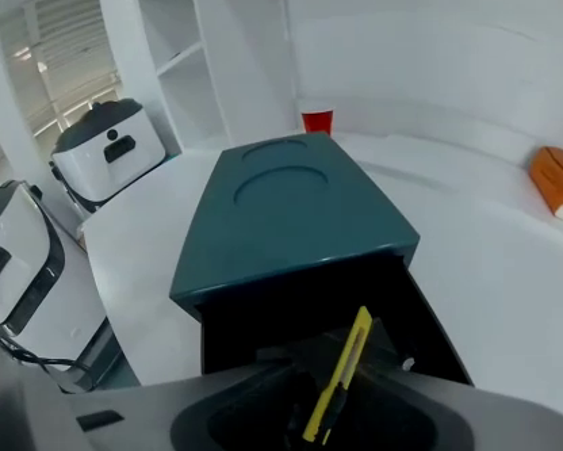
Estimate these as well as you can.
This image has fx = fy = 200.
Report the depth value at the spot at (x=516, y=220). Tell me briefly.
The spot at (x=516, y=220) has a depth from the camera of 15.4 cm.
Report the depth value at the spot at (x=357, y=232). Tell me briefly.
The spot at (x=357, y=232) has a depth from the camera of 11.0 cm.
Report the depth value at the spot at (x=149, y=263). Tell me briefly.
The spot at (x=149, y=263) has a depth from the camera of 27.0 cm.
